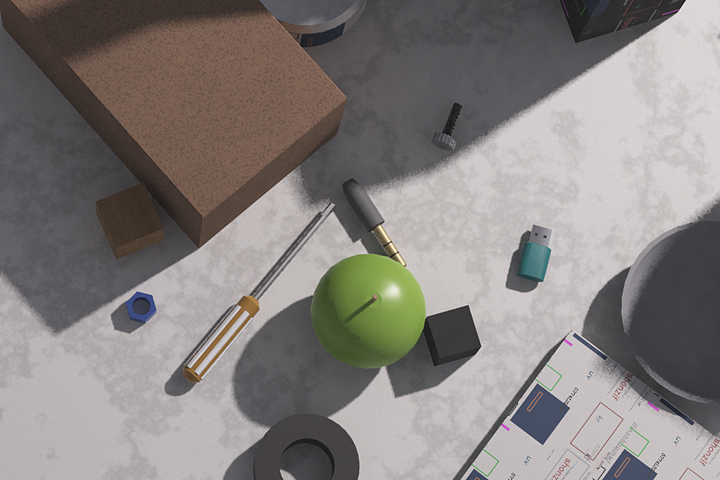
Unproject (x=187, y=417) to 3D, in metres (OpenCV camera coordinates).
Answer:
(-0.101, 0.104, 1.410)

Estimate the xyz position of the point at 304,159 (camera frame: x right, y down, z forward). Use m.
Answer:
(-0.034, -0.049, 1.446)

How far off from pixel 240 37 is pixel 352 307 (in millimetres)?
168

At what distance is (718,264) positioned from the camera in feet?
4.773

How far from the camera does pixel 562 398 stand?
1417 millimetres

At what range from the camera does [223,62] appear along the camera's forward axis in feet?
4.535

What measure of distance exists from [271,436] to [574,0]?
0.323 meters

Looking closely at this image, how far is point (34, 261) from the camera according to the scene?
1423mm

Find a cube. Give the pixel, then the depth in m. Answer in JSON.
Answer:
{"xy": [451, 335], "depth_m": 1.409}

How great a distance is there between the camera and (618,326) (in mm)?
1446

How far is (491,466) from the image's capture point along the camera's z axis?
4.605 feet

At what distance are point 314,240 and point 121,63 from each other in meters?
0.163

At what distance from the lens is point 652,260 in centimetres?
144.0

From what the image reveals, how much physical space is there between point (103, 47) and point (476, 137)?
240mm

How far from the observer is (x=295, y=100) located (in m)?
1.381

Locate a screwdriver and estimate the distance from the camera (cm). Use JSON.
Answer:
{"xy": [241, 314], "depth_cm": 141.3}
